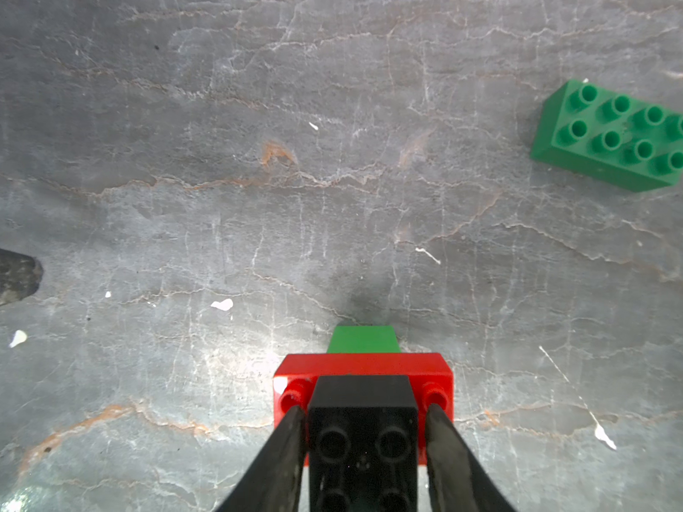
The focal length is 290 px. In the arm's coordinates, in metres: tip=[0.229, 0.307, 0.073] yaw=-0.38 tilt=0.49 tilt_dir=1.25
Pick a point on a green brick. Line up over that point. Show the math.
Green brick: pixel (619, 139)
Where the gripper would land: (367, 418)
Offset right in the picture: about 0.116 m
Offset up in the picture: about 0.102 m
Picture right, in the arm's axes = (cos(yaw), sin(yaw)) = (cos(-0.38), sin(-0.38)) = (0.929, -0.371)
Picture up, in the arm's axes = (-sin(yaw), cos(yaw)) = (0.371, 0.929)
Move = offset right * picture right + offset up * picture up = 0.116 * (0.929, -0.371) + 0.102 * (0.371, 0.929) = (0.146, 0.052) m
Goal = tip + move = (0.229, 0.307) + (0.146, 0.052) = (0.375, 0.359) m
Distance to move = sqrt(0.146^2 + 0.052^2) = 0.155 m
Lined up before the move (within 0.02 m)? 0.155 >= 0.02, so no
